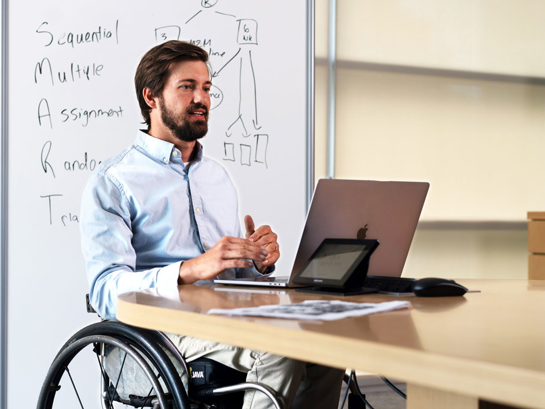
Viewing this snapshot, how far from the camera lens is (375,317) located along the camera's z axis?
0.83 meters

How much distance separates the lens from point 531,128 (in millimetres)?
3853

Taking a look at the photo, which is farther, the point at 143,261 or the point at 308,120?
the point at 308,120

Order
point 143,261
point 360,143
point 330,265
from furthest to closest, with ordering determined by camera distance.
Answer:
point 360,143, point 143,261, point 330,265

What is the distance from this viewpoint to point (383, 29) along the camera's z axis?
3479 millimetres

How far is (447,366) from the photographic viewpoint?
1.83 feet

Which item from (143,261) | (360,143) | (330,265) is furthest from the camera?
(360,143)

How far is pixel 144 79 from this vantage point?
2.05 metres

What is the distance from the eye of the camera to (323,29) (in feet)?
11.0

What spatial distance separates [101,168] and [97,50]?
1.06 m

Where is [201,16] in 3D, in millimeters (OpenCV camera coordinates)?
(-289, -765, 2755)

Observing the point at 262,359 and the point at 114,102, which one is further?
the point at 114,102

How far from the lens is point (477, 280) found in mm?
1438

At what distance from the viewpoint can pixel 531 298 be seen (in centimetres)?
106

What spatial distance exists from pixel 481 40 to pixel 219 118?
1.73 metres

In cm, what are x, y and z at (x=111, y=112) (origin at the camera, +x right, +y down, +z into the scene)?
(-62, -35, 261)

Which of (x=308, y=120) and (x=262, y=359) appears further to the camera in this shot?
(x=308, y=120)

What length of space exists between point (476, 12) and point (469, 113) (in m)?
0.56

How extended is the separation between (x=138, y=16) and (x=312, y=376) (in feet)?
5.60

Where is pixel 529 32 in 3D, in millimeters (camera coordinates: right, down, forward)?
(1482, -992, 3811)

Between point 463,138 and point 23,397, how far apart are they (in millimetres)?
2531

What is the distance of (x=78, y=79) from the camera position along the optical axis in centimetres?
257

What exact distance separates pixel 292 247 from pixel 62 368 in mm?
1600
